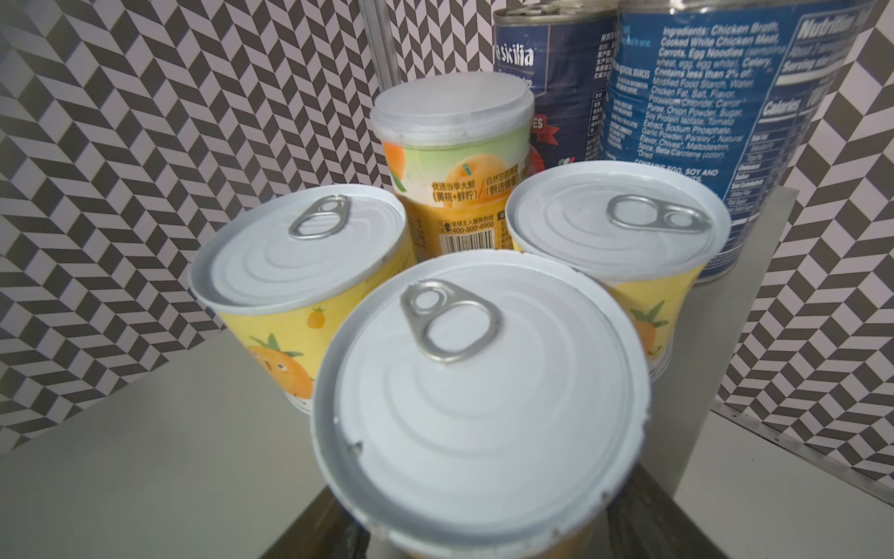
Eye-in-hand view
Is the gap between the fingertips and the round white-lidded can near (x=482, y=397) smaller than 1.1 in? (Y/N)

N

